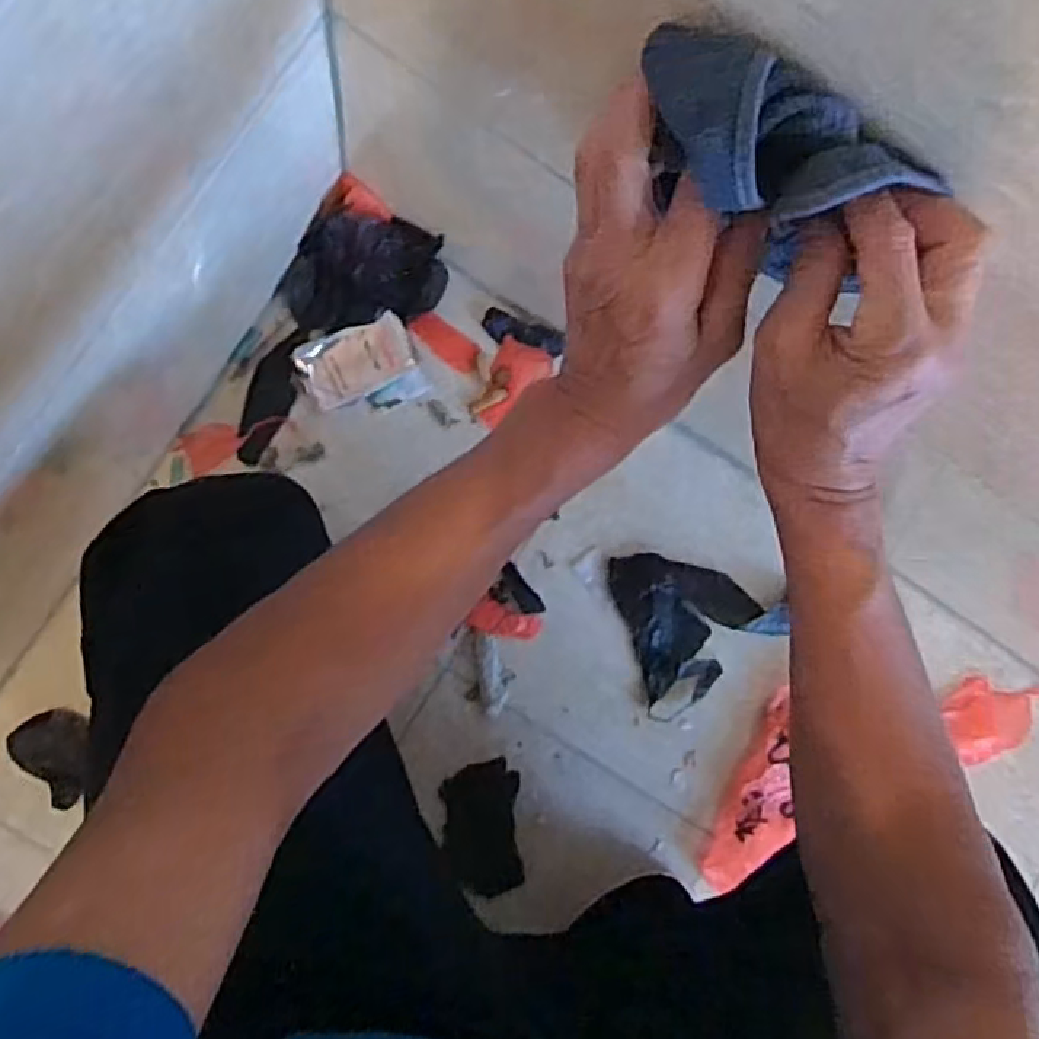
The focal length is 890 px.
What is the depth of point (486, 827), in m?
0.757
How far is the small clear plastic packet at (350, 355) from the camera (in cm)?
77.9
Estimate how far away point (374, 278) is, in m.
0.750
